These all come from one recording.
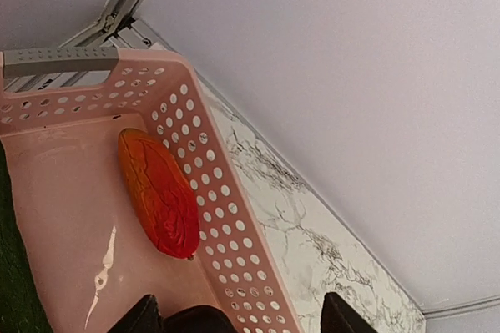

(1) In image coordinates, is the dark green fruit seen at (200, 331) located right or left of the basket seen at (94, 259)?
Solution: Right.
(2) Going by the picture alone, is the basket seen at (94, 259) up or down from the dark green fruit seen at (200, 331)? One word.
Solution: Up.
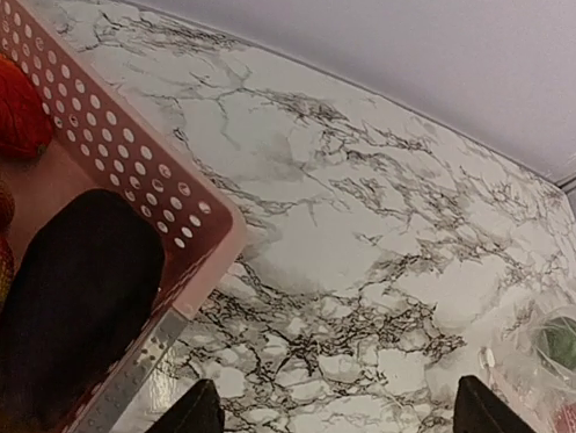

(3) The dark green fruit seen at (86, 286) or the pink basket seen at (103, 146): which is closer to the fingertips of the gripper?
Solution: The dark green fruit.
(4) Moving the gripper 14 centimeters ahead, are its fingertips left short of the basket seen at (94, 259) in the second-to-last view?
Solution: Nope.
